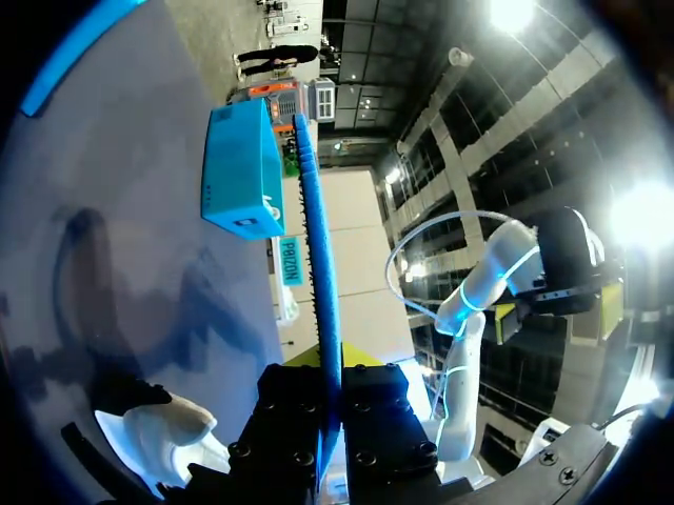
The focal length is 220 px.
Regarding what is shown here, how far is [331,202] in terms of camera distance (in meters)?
2.714

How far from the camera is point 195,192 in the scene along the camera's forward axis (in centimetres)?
37.0

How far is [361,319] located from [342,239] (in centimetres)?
93.4

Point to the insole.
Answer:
(319,263)

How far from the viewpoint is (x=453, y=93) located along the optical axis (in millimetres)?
4085

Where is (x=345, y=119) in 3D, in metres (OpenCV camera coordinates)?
(0.376, -4.778, 6.630)

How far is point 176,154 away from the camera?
0.944 feet

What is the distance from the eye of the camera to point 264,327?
80.6 centimetres

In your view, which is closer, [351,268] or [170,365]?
[170,365]

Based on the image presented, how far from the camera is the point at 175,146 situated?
0.280m

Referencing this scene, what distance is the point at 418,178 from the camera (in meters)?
6.291

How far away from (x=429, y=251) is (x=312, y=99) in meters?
5.168

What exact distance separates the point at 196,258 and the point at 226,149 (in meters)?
0.246

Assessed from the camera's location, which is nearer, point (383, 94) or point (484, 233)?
point (484, 233)

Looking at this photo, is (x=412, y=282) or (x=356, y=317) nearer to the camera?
(x=356, y=317)

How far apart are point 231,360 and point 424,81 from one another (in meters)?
8.022

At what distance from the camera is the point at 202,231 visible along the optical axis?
0.402m

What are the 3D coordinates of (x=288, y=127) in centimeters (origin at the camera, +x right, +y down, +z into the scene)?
(-68.4, -189.1, 279.8)
